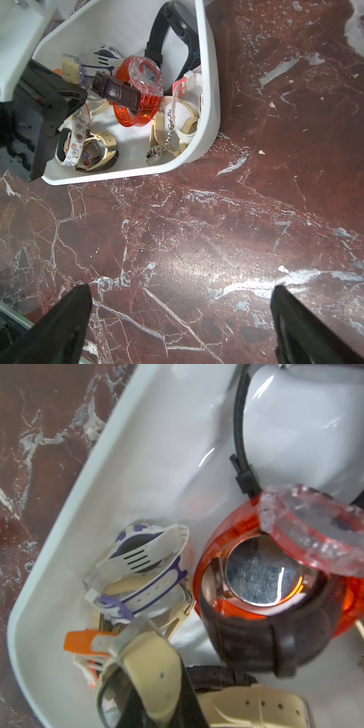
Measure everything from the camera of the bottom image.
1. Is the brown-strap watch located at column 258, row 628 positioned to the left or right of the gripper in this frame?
Right.
